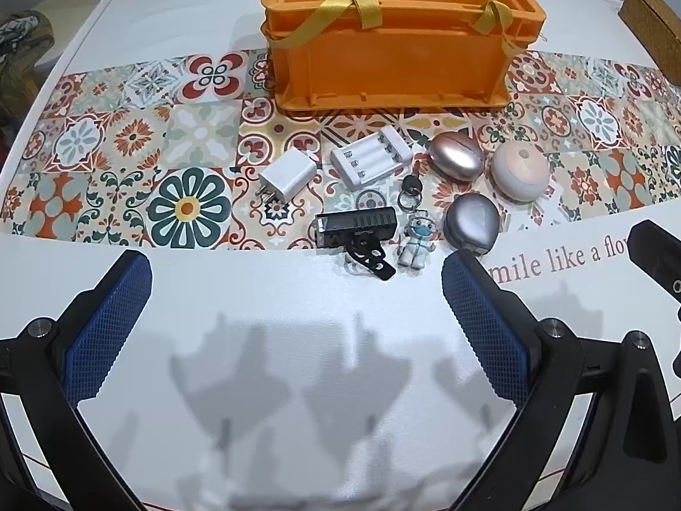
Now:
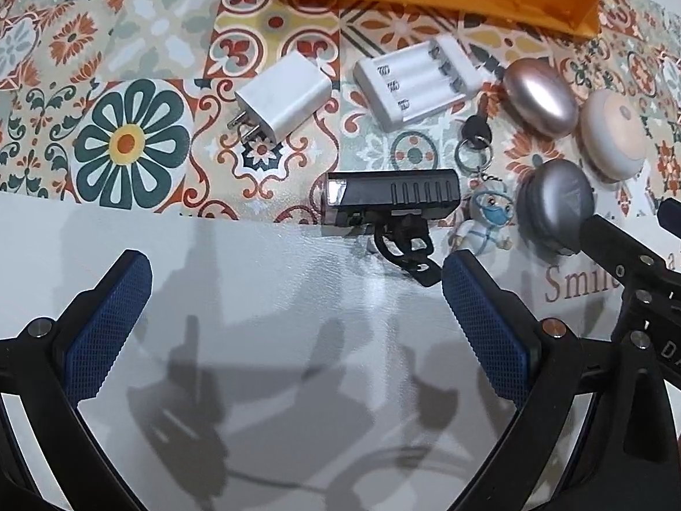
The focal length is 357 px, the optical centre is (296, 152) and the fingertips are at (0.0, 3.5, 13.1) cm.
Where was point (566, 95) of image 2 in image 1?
[475, 153]
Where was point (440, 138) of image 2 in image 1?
[387, 192]
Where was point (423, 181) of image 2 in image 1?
[373, 214]
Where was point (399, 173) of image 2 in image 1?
[358, 211]
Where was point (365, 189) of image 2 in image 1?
[338, 222]
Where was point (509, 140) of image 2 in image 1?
[435, 187]
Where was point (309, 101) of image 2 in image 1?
[303, 177]
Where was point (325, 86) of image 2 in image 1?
[312, 168]
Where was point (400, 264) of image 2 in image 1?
[366, 266]
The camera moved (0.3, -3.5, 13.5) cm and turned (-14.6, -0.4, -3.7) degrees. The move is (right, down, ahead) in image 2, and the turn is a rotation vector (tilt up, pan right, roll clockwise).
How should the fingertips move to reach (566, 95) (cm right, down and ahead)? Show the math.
In image 1: (475, 153)
Lens distortion: too large to triangulate
Depth ≈ 18.8 cm
Right of the camera ≈ 18.2 cm
Down from the camera ≈ -3.8 cm
Offset = (right, down, depth) - fingertips = (18.2, -3.8, 18.8) - (0.0, 3.5, 13.1) = (18.2, -7.3, 5.7) cm
Between the fingers? no
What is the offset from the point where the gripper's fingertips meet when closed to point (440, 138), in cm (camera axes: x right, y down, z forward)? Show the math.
In image 1: (387, 192)
Lens distortion: too large to triangulate
Depth ≈ 21.2 cm
Right of the camera ≈ 9.1 cm
Down from the camera ≈ -0.9 cm
Offset = (right, down, depth) - fingertips = (9.1, -0.9, 21.2) - (0.0, 3.5, 13.1) = (9.1, -4.4, 8.1) cm
Between the fingers? no
